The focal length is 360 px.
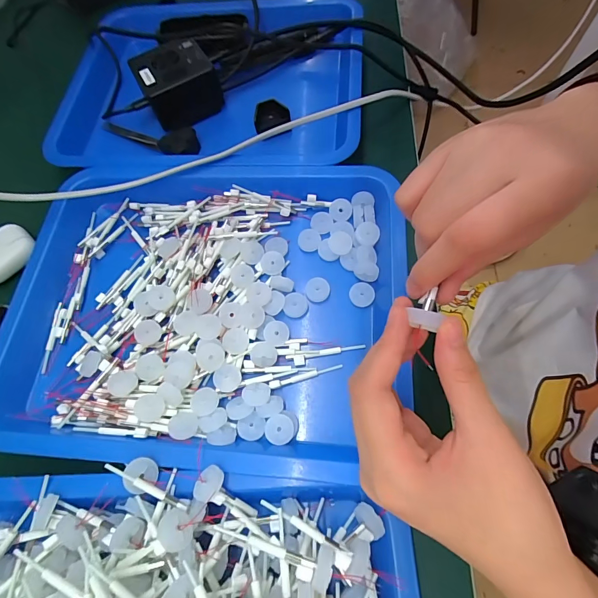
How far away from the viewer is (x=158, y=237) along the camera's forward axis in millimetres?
337

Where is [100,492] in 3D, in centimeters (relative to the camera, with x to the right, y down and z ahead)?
(-13.4, 13.1, 24.2)

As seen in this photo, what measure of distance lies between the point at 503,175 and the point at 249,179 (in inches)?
9.27

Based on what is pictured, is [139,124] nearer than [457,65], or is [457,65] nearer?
[139,124]

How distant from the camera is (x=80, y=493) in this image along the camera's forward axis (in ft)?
0.801

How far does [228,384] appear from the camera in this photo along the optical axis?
0.276 metres

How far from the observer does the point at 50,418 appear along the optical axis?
0.925 ft

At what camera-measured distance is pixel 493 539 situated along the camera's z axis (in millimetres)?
149

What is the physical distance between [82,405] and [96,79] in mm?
384

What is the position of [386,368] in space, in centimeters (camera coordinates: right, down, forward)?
(3.9, 3.1, 16.0)

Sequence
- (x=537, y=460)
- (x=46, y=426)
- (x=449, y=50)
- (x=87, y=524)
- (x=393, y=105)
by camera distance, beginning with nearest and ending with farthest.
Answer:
1. (x=87, y=524)
2. (x=46, y=426)
3. (x=537, y=460)
4. (x=393, y=105)
5. (x=449, y=50)

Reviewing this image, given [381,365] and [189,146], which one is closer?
[381,365]

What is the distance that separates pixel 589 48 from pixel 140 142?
0.778 meters

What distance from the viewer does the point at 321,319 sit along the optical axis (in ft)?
1.006

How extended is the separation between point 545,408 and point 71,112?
0.580m

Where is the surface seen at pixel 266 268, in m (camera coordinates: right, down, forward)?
(-0.029, -0.027, 0.317)

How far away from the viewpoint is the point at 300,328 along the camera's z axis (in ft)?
0.991

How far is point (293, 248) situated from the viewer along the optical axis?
332mm

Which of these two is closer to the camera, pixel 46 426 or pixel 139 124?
pixel 46 426

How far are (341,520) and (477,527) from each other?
0.118 m

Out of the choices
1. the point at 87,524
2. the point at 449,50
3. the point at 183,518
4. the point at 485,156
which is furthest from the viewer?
the point at 449,50

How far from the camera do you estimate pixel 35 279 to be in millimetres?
326

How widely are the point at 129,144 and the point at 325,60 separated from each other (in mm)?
255
